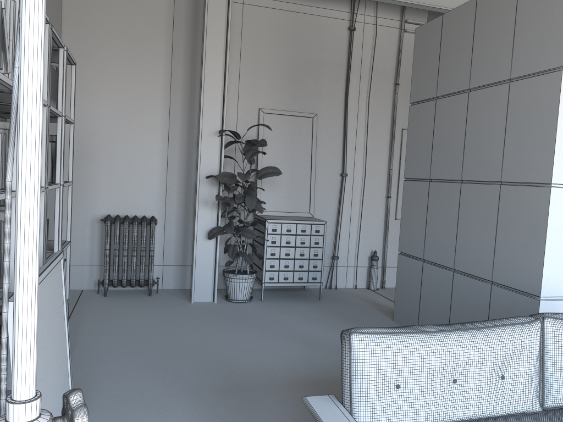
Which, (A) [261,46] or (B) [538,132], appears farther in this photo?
(A) [261,46]

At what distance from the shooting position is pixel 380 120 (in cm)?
701

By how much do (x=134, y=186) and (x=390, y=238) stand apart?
3696 mm

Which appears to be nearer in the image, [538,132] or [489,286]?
[538,132]

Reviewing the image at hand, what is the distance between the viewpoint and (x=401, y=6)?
6.94 metres

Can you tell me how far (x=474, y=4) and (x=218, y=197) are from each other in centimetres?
311

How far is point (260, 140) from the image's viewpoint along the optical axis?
599 centimetres

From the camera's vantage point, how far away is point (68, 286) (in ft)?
11.5

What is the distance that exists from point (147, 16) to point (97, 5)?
0.59 meters

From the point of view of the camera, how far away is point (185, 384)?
11.7 feet

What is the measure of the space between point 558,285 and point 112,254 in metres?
4.89

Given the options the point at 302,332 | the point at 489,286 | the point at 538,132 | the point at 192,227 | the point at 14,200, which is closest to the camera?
the point at 14,200

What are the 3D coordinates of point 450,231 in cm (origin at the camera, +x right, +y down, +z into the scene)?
(158, 19, 457)

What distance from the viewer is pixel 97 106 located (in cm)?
595

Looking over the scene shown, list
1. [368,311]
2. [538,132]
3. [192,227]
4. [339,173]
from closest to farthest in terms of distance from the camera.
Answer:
[538,132], [368,311], [192,227], [339,173]

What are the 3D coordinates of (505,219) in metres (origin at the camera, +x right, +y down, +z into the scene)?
(1.78, 0.07, 3.88)

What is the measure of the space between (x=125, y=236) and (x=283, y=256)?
1936 millimetres

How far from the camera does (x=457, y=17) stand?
15.1 ft

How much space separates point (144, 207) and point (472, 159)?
3946 mm

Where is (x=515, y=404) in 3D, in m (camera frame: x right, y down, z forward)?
(1.08, 0.89, 2.24)

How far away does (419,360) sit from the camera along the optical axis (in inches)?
83.1

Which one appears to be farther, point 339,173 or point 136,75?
point 339,173

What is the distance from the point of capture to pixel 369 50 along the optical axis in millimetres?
6866
